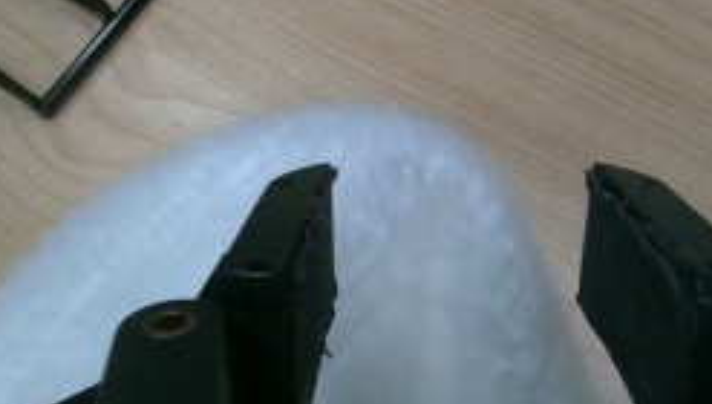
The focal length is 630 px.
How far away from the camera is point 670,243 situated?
0.242 feet

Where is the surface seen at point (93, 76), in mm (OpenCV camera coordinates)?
(-76, -37, 188)

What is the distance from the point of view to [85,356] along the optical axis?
0.164 m

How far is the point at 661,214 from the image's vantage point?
80mm

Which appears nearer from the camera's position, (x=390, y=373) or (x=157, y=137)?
(x=390, y=373)

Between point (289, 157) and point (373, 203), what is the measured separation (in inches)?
1.04

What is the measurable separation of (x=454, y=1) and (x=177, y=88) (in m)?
0.084

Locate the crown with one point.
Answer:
(433, 261)

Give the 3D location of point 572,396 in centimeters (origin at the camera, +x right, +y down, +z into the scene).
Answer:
(5.1, 4.6, 14.5)

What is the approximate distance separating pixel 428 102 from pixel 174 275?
8.1cm

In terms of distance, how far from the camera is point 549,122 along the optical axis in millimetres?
165

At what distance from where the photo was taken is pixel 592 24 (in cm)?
17.1

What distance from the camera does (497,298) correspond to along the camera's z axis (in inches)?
6.06

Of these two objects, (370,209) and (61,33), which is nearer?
(370,209)

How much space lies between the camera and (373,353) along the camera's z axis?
0.154 m

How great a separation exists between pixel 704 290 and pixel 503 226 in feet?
0.304

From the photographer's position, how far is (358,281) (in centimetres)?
16.0

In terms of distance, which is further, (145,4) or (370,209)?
(145,4)
